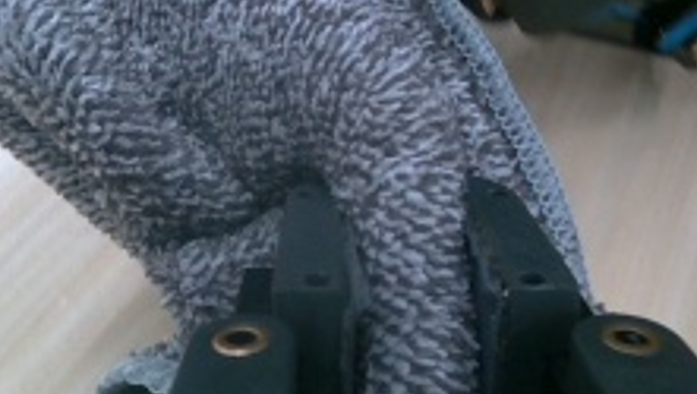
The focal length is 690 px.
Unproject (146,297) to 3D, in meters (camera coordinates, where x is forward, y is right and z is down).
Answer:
(0.186, -0.055, 0.028)

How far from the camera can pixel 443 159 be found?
10.0 cm

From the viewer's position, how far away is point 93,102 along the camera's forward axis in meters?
0.107

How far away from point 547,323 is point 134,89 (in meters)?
0.074

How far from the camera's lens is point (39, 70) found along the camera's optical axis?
0.350 ft

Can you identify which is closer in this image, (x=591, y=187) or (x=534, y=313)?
(x=534, y=313)

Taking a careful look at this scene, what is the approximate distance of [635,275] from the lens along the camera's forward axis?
0.200 metres

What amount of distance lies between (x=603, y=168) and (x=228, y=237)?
0.145 m

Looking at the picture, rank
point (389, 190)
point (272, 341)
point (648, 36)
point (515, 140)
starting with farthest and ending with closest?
point (648, 36), point (515, 140), point (389, 190), point (272, 341)

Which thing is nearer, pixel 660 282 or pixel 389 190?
pixel 389 190

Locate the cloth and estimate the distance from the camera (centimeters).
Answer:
[294,108], 10.7 centimeters

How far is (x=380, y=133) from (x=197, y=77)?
34mm

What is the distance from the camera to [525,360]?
0.259 ft

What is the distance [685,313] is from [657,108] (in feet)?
0.260

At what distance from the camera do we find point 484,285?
8.4 cm

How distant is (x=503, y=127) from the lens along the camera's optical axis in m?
0.122

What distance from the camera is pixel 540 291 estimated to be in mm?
77

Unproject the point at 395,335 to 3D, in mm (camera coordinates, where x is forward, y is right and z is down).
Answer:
(88, 6, 18)
